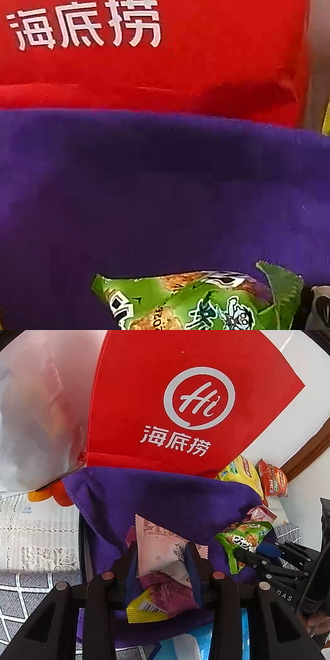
Please tell me the depth of the purple cloth at pixel <177, 193> as seen from the camera.
Options: 701 mm | 207 mm | 113 mm | 381 mm
207 mm
the depth at the point at <79, 187>?
Options: 134 mm | 79 mm | 382 mm | 226 mm
226 mm
The point at <189, 90> is how far from the camera?
Options: 622 mm | 354 mm | 201 mm
201 mm
How far from the camera would you say the point at <96, 209> is?
Options: 213 mm | 71 mm | 123 mm
213 mm
Camera-to-point at <204, 180> range?
Options: 916 mm | 207 mm | 436 mm
207 mm
